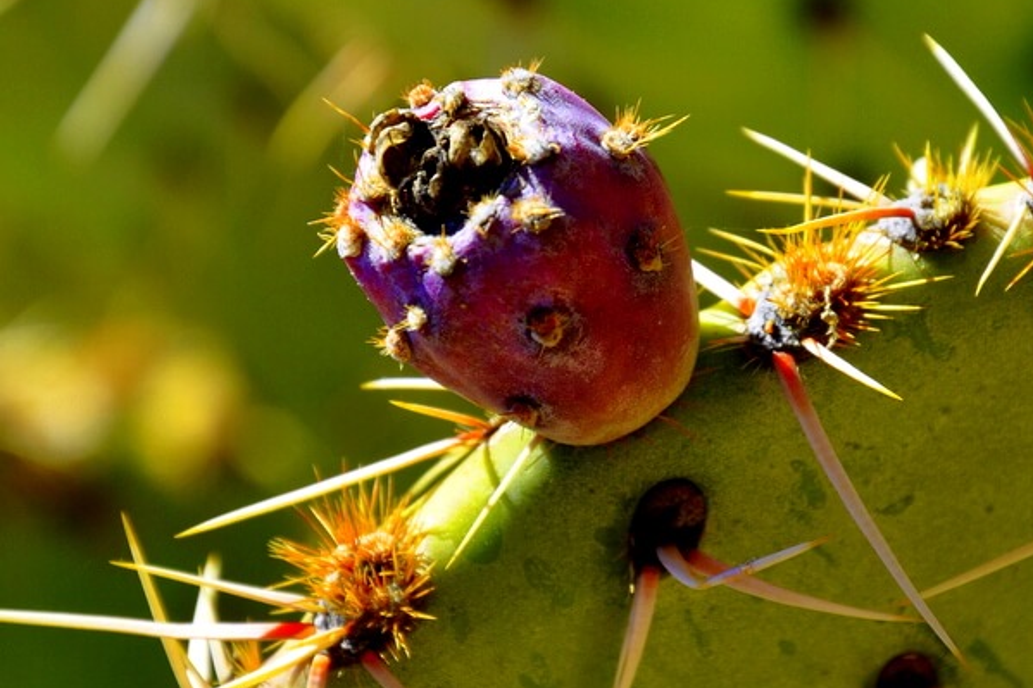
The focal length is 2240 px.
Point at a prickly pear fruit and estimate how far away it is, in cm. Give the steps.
Pixel: (523, 256)
Endpoints: (392, 111), (664, 407)
Span in the image = √((664 - 392)² + (407 - 111)²) = 402 px
True span ≈ 4.4 cm
Depth = focal length × true span / span in the image = 2240 × 4.4 / 402 = 24.5 cm
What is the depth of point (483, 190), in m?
0.244
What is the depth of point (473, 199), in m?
0.244
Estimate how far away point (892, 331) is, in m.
0.277
